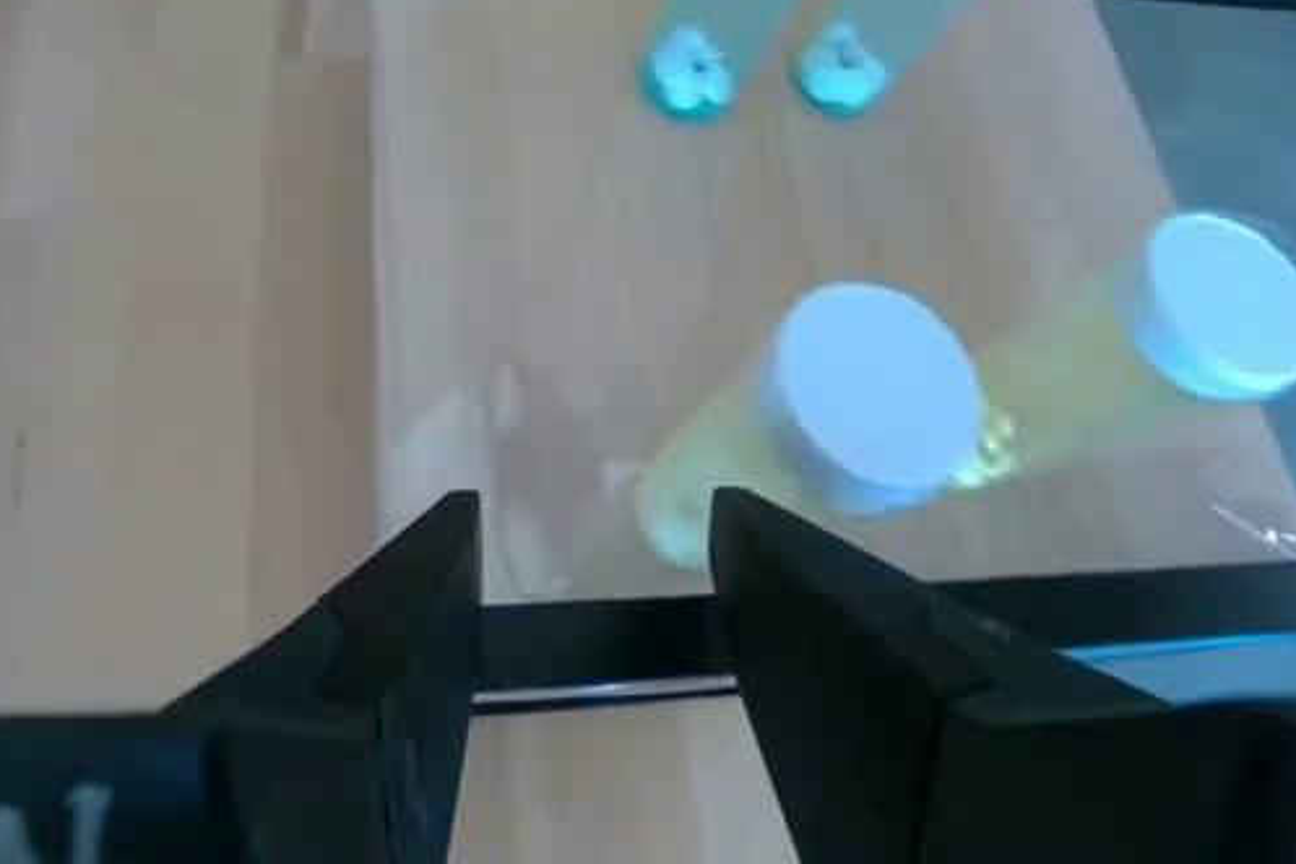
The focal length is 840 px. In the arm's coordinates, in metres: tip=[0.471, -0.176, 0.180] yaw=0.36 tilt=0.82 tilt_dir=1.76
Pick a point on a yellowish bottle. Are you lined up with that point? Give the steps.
Yellowish bottle: at (1188, 334)
Spot straight below the gripper: (551, 597)
Gap right in the picture ≈ 0.078 m
Gap up in the picture ≈ 0.026 m
Picture right, in the arm's axes = (cos(yaw), sin(yaw)) = (cos(0.36), sin(0.36)) = (0.936, 0.352)
Picture up, in the arm's axes = (-sin(yaw), cos(yaw)) = (-0.352, 0.936)
Move = gap right · picture right + gap up · picture up = 0.078 · (0.936, 0.352) + 0.026 · (-0.352, 0.936) = (0.064, 0.052) m
Target = tip + move = (0.471, -0.176) + (0.064, 0.052) = (0.535, -0.124) m
Length of the move = √(0.064² + 0.052²) = 0.082 m
Lined up (within 0.02 m)? 0.082 ≥ 0.02, so no
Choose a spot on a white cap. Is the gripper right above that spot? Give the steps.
White cap: at (870, 394)
Spot straight below the gripper: (551, 597)
Gap right in the picture ≈ 0.027 m
Gap up in the picture ≈ 0.012 m
Picture right, in the arm's axes = (cos(yaw), sin(yaw)) = (cos(0.36), sin(0.36)) = (0.936, 0.352)
Picture up, in the arm's axes = (-sin(yaw), cos(yaw)) = (-0.352, 0.936)
Move = gap right · picture right + gap up · picture up = 0.027 · (0.936, 0.352) + 0.012 · (-0.352, 0.936) = (0.021, 0.021) m
Target = tip + move = (0.471, -0.176) + (0.021, 0.021) = (0.492, -0.155) m
Length of the move = √(0.021² + 0.021²) = 0.030 m
Lined up (within 0.02 m)? 0.030 ≥ 0.02, so no
